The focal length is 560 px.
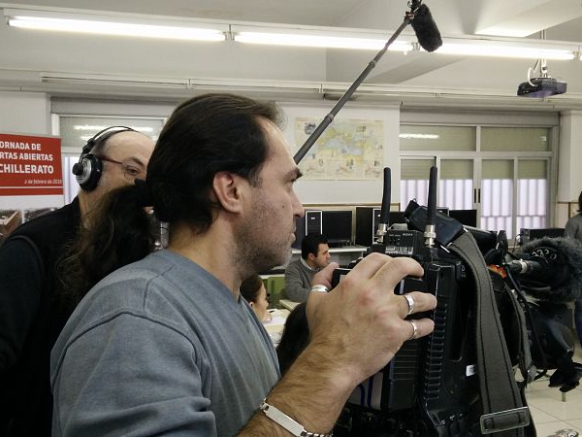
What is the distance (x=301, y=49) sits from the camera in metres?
7.52

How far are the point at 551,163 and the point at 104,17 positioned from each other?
7.29 metres

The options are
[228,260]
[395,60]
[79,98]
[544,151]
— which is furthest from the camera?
[544,151]

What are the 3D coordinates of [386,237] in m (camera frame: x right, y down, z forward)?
(0.17, 0.03, 1.01)

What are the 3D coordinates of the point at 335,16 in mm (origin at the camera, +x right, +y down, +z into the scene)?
(515, -2348, 6556)

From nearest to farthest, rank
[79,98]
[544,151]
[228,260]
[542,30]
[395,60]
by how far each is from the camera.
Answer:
[228,260], [542,30], [395,60], [79,98], [544,151]

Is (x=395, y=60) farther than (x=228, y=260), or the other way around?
(x=395, y=60)

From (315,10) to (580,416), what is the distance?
475 centimetres

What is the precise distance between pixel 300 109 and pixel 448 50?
3227 millimetres

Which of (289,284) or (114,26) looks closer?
(114,26)

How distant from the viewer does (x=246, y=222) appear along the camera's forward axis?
0.87 metres

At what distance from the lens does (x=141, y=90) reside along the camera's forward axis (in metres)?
6.78

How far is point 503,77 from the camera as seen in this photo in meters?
7.90

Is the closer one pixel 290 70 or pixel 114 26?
pixel 114 26

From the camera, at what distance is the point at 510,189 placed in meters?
8.56

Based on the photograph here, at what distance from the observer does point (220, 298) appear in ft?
2.69

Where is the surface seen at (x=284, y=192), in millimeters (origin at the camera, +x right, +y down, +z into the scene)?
(-10, -41, 891)

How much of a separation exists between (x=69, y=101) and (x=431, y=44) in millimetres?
5872

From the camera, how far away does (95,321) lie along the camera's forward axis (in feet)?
2.23

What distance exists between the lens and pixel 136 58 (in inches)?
271

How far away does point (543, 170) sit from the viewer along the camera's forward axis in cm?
869

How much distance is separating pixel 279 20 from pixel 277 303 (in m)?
3.35

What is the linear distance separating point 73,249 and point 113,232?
0.84ft
